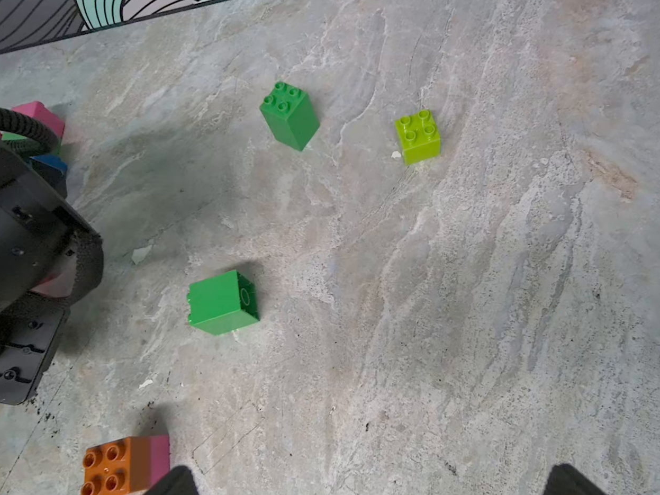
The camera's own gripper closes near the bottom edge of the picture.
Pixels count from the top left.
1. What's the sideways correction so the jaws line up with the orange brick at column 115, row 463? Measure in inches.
6.3 in left
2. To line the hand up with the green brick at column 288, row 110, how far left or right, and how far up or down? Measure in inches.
2.7 in left and 2.9 in up
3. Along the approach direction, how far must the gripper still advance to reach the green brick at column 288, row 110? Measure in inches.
10.8 in
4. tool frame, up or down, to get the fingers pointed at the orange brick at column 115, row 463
down
